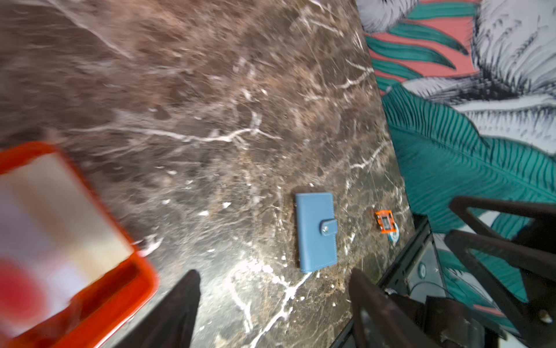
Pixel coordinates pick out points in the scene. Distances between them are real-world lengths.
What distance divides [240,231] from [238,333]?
109mm

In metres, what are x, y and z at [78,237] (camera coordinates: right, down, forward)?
(-0.135, 0.045, 0.135)

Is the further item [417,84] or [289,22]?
[417,84]

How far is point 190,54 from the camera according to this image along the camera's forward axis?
23.7 cm

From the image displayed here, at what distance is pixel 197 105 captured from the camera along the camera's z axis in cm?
23.4

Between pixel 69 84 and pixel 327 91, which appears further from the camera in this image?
pixel 327 91

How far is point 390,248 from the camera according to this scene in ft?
1.44

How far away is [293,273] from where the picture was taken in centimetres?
28.3

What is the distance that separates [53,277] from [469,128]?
0.69m

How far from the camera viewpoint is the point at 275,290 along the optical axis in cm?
26.3

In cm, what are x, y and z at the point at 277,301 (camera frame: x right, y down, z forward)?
(0.7, 16.8, 26.3)

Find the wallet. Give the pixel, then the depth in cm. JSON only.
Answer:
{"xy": [316, 232], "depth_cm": 29.4}

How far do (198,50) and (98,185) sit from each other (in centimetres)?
18.0

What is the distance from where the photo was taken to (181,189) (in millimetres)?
212

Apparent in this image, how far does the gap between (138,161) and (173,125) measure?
5.0cm

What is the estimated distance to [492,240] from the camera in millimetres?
150

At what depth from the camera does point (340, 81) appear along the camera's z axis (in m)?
0.41

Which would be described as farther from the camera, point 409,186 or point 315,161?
point 409,186

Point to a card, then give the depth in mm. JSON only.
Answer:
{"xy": [45, 225], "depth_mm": 128}
